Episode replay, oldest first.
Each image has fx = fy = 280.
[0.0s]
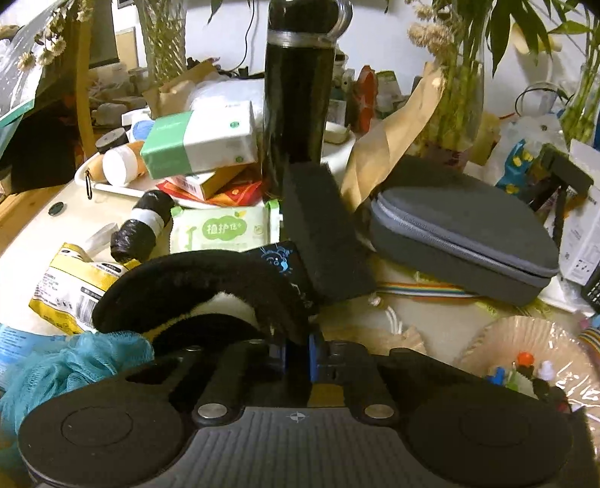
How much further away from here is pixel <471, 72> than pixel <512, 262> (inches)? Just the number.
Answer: 3.6
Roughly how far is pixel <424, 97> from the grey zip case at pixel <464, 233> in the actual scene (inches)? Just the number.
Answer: 4.7
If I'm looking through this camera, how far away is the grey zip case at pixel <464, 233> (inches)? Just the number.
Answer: 8.3
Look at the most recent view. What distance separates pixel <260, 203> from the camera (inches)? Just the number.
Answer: 13.4
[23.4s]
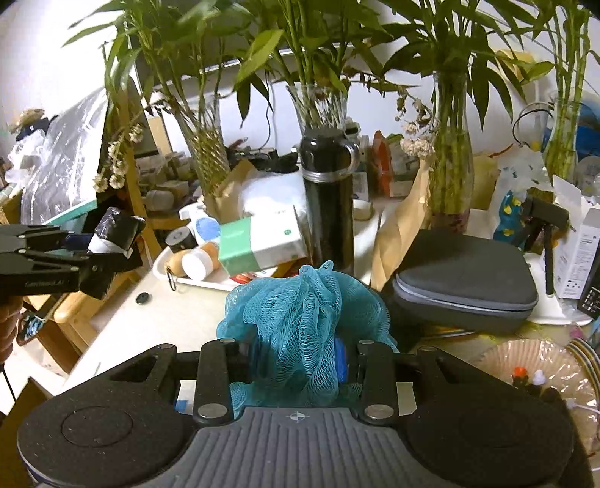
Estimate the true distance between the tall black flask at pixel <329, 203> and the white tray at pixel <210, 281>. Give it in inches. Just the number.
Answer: 10.4
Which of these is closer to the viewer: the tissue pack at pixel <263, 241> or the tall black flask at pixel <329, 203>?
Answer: tall black flask
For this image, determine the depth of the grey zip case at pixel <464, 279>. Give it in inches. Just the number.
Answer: 12.5
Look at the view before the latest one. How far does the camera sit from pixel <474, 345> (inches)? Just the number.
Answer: 7.7
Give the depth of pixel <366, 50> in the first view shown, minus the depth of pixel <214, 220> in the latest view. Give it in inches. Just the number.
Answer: 3.8
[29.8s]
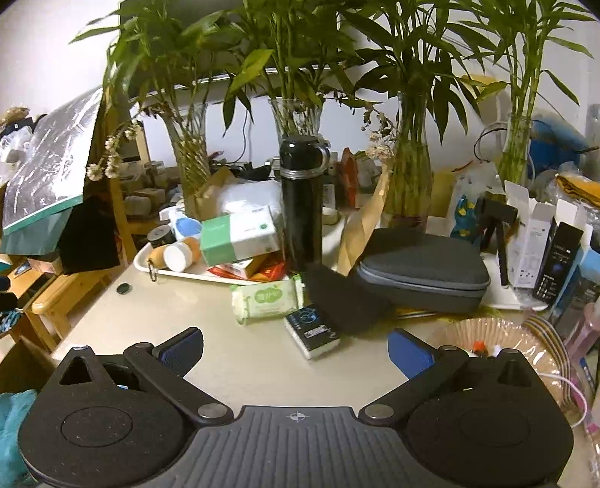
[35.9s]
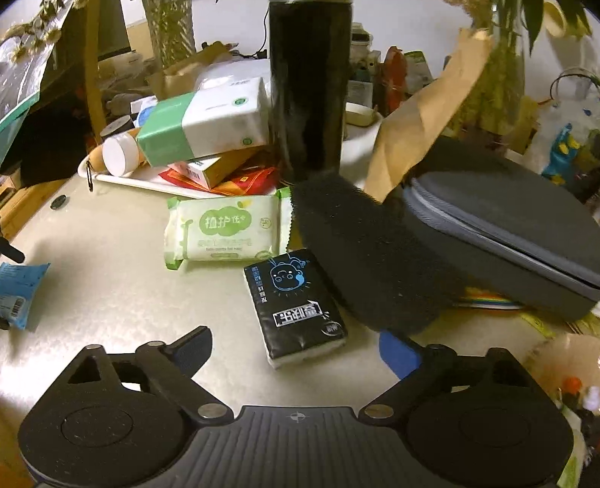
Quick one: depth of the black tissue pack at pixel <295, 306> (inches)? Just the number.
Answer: 6.9
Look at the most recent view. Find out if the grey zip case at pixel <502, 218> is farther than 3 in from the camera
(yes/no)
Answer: Yes
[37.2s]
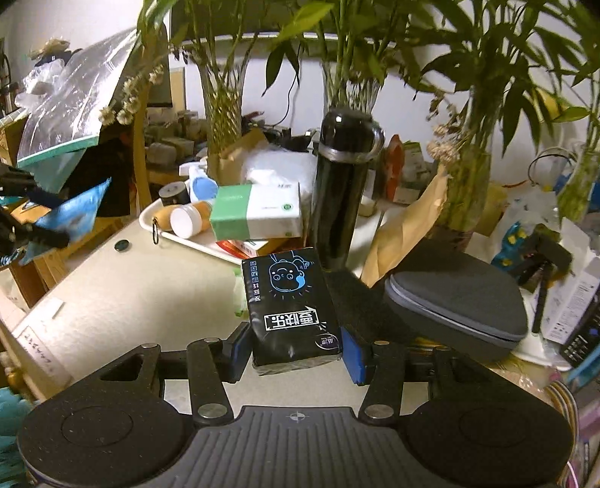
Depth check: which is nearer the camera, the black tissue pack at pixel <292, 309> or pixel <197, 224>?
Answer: black tissue pack at pixel <292, 309>
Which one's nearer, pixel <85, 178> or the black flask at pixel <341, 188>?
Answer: black flask at pixel <341, 188>
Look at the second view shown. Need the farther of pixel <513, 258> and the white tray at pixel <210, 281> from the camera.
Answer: white tray at pixel <210, 281>
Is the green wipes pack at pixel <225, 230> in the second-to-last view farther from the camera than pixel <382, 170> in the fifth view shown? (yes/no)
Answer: No
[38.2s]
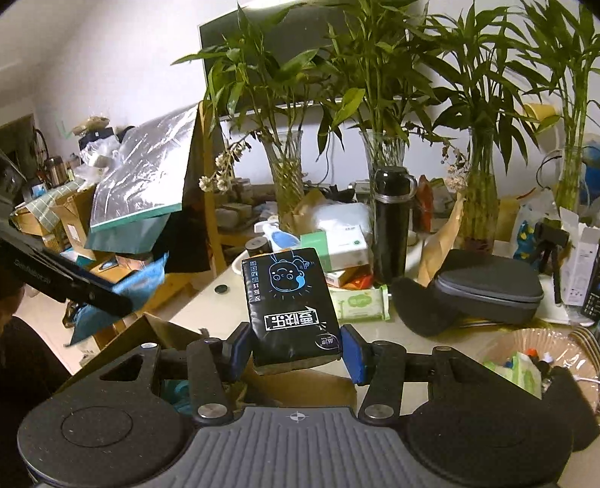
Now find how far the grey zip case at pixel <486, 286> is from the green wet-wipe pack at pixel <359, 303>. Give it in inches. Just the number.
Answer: 9.0
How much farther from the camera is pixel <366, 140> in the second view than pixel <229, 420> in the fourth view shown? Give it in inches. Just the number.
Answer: 30.2
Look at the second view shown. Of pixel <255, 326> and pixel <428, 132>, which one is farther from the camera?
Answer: pixel <428, 132>
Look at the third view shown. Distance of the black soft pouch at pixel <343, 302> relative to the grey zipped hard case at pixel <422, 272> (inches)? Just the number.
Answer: 4.7
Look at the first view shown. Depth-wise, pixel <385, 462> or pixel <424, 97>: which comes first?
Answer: pixel <385, 462>
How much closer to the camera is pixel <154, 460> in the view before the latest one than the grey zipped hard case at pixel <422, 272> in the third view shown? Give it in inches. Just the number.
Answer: 13.4
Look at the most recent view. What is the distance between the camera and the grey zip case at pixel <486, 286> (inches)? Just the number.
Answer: 15.4
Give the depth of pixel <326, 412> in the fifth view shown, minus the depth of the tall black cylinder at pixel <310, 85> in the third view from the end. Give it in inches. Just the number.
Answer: -5.5
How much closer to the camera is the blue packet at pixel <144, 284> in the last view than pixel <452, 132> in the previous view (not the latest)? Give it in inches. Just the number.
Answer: 2.5
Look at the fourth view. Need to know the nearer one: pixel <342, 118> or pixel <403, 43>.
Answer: pixel <342, 118>
